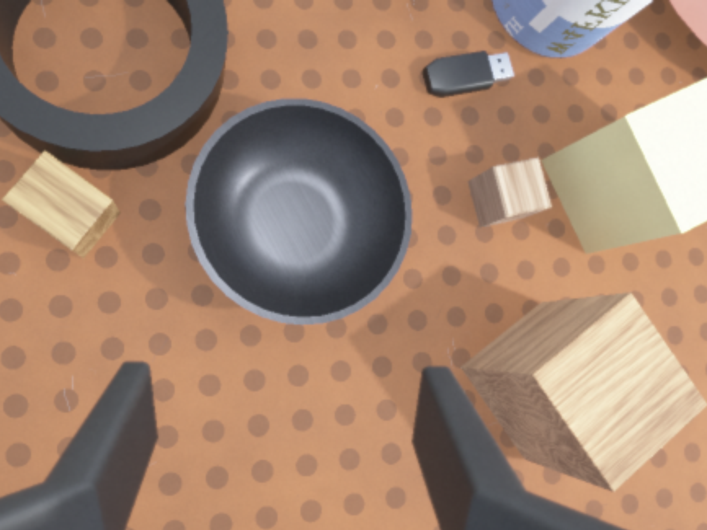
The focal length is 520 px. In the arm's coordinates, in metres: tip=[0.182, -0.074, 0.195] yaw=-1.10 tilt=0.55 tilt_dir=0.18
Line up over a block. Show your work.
Block: pixel (62, 204)
Where the gripper would land: (233, 366)
Error right in the picture ~ -0.068 m
Error up in the picture ~ 0.063 m
Picture right, in the arm's axes = (cos(yaw), sin(yaw)) = (cos(-1.10), sin(-1.10)) = (0.454, -0.891)
Picture up, in the arm's axes = (-sin(yaw), cos(yaw)) = (0.891, 0.454)
Move = error right * picture right + error up * picture up = -0.068 * (0.454, -0.891) + 0.063 * (0.891, 0.454) = (0.025, 0.089) m
Target = tip + move = (0.182, -0.074) + (0.025, 0.089) = (0.207, 0.015) m
Distance to move = sqrt(0.025**2 + 0.089**2) = 0.092 m
Lined up before the move (within 0.02 m)? 0.092 >= 0.02, so no
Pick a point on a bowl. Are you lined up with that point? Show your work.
Bowl: pixel (299, 211)
Where the gripper would land: (233, 366)
Error right in the picture ~ 0.028 m
Error up in the picture ~ 0.070 m
Picture right, in the arm's axes = (cos(yaw), sin(yaw)) = (cos(-1.10), sin(-1.10)) = (0.454, -0.891)
Picture up, in the arm's axes = (-sin(yaw), cos(yaw)) = (0.891, 0.454)
Move = error right * picture right + error up * picture up = 0.028 * (0.454, -0.891) + 0.070 * (0.891, 0.454) = (0.075, 0.007) m
Target = tip + move = (0.182, -0.074) + (0.075, 0.007) = (0.257, -0.067) m
Distance to move = sqrt(0.075**2 + 0.007**2) = 0.075 m
Lined up (within 0.02 m)? 0.075 >= 0.02, so no
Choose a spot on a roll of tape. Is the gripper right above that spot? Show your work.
Roll of tape: pixel (84, 132)
Where the gripper would land: (233, 366)
Error right in the picture ~ -0.061 m
Error up in the picture ~ 0.092 m
Picture right, in the arm's axes = (cos(yaw), sin(yaw)) = (cos(-1.10), sin(-1.10)) = (0.454, -0.891)
Picture up, in the arm's axes = (-sin(yaw), cos(yaw)) = (0.891, 0.454)
Move = error right * picture right + error up * picture up = -0.061 * (0.454, -0.891) + 0.092 * (0.891, 0.454) = (0.054, 0.096) m
Target = tip + move = (0.182, -0.074) + (0.054, 0.096) = (0.236, 0.022) m
Distance to move = sqrt(0.054**2 + 0.096**2) = 0.110 m
Lined up (within 0.02 m)? 0.110 >= 0.02, so no
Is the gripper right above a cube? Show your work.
Cube: pixel (585, 387)
Where the gripper would land: (233, 366)
Error right in the picture ~ 0.127 m
Error up in the picture ~ -0.004 m
Picture right, in the arm's axes = (cos(yaw), sin(yaw)) = (cos(-1.10), sin(-1.10)) = (0.454, -0.891)
Picture up, in the arm's axes = (-sin(yaw), cos(yaw)) = (0.891, 0.454)
Move = error right * picture right + error up * picture up = 0.127 * (0.454, -0.891) + (-0.004) * (0.891, 0.454) = (0.054, -0.115) m
Target = tip + move = (0.182, -0.074) + (0.054, -0.115) = (0.236, -0.189) m
Distance to move = sqrt(0.054**2 + (-0.115)**2) = 0.127 m
Lined up (within 0.02 m)? 0.127 >= 0.02, so no
